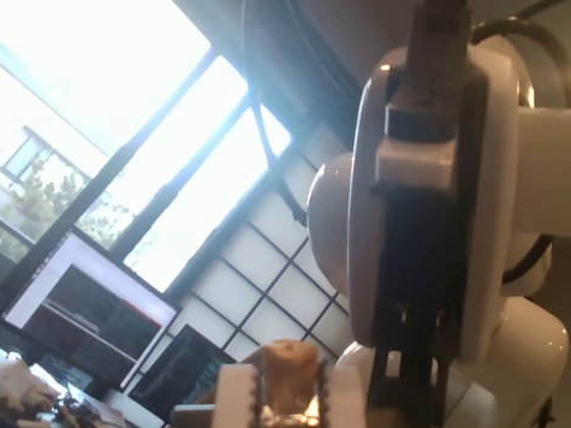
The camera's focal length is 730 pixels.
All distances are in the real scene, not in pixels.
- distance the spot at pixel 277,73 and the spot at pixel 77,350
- 1.20 m
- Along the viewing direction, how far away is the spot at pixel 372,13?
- 2.40 m
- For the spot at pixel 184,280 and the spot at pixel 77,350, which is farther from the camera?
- the spot at pixel 184,280
